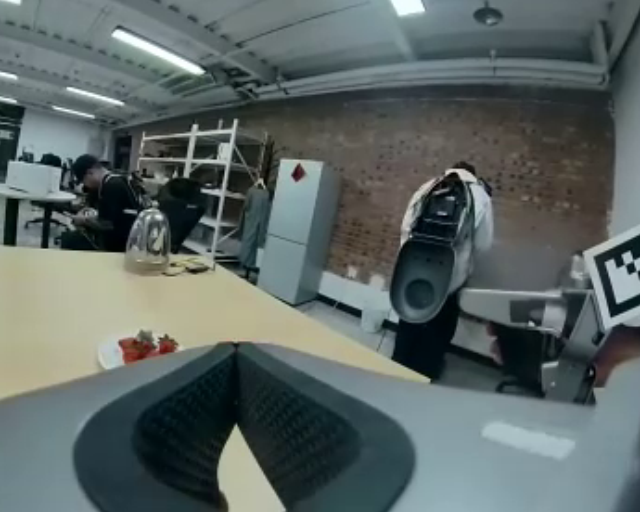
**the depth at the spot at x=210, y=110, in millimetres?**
4230 mm.

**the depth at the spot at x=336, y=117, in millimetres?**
3235 mm.

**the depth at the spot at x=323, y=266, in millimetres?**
3387 mm.

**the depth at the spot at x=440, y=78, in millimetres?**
2431 mm.

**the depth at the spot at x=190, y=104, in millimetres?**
4384 mm.

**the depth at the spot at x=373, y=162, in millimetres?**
3070 mm.

